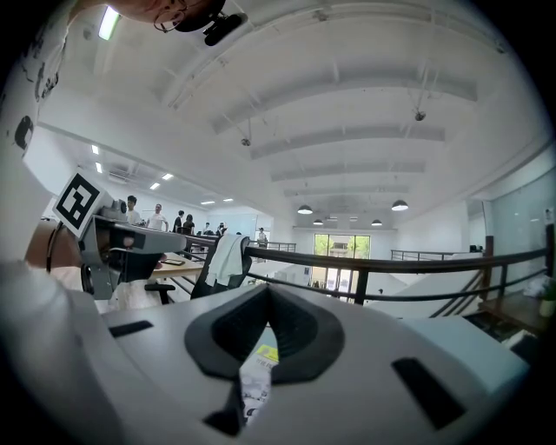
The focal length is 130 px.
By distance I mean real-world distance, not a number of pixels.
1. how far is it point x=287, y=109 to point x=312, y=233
18.0 ft.
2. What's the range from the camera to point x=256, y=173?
15.2 ft.
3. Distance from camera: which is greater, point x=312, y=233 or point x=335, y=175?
Point x=312, y=233.
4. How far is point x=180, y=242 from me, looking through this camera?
0.5 ft.
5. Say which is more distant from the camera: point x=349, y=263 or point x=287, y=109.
Point x=287, y=109.
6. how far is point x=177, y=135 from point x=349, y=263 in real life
11.6 ft.
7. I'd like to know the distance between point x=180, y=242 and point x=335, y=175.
17.0 ft.
